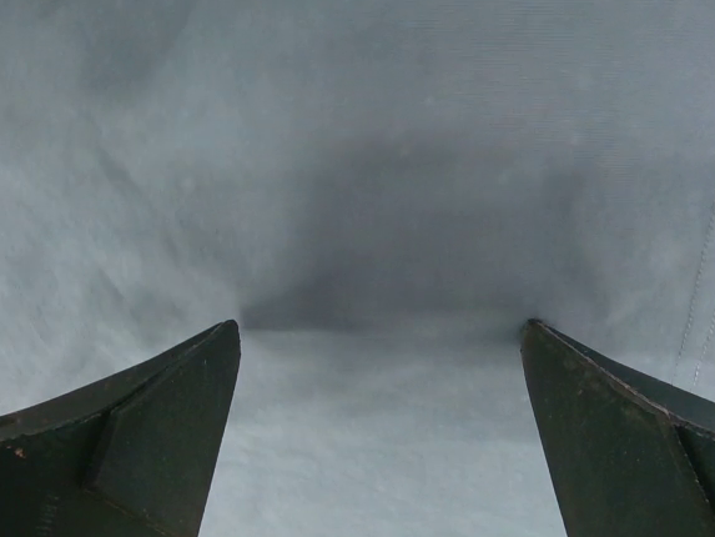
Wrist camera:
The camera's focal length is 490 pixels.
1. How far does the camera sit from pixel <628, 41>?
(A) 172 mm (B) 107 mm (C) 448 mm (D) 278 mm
(B)
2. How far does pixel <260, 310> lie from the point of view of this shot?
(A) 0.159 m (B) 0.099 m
(A)
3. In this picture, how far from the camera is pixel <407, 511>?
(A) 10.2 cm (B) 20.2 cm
(B)
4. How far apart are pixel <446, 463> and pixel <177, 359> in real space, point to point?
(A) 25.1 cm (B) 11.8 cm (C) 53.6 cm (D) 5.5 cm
(B)
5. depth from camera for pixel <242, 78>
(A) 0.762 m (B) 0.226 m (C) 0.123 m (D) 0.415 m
(C)
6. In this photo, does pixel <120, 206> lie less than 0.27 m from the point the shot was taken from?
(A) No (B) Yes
(B)
